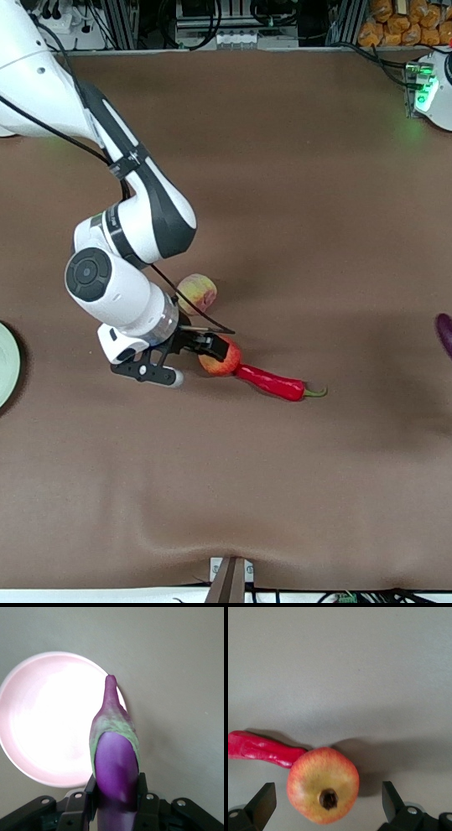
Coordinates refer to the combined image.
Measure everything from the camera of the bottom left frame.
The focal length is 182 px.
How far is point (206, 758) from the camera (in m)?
0.287
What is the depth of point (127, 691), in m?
0.283
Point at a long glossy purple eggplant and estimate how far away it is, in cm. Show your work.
Pixel: (115, 761)
Opposite edges: (90, 753), (137, 752)
Apparent size = sqrt((137 - 90)^2 + (753 - 752)^2) = 47 px
Actual size ≈ 3.4 cm
Depth = focal length * actual size / apparent size = 182 * 3.4 / 47 = 13.2 cm
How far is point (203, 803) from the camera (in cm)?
29.5
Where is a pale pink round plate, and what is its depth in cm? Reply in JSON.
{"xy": [30, 761], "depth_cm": 28.4}
